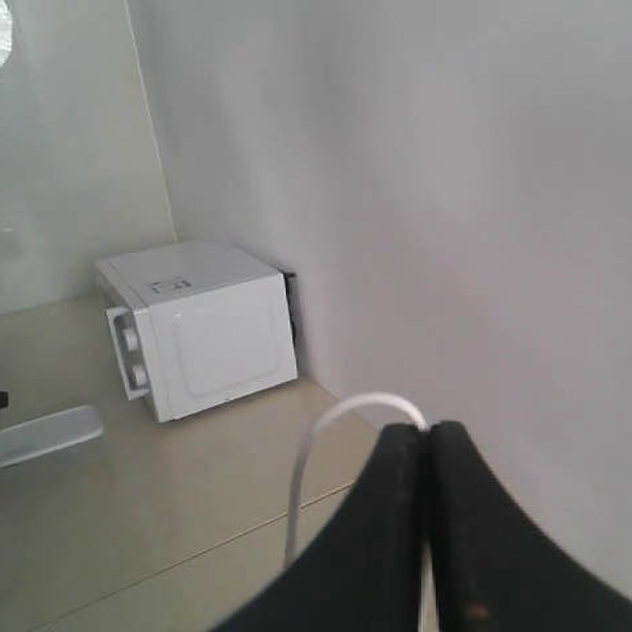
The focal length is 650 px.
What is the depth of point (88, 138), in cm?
191.2
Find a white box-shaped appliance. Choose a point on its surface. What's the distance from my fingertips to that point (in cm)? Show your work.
Where the fingertips would meet: at (421, 473), depth ~ 12.0 cm
White box-shaped appliance: at (191, 331), depth ~ 126.4 cm
Ahead = object depth - fingertip depth = 126.4 - 12.0 = 114.4 cm
Right of the fingertips ~ -43.1 cm
Down from the fingertips ~ 4.3 cm
Total distance = sqrt(ahead**2 + right**2 + down**2) = sqrt(114.4**2 + (-43.1)**2 + 4.3**2) = 122.3 cm
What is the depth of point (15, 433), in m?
1.196
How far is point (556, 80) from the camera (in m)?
0.601
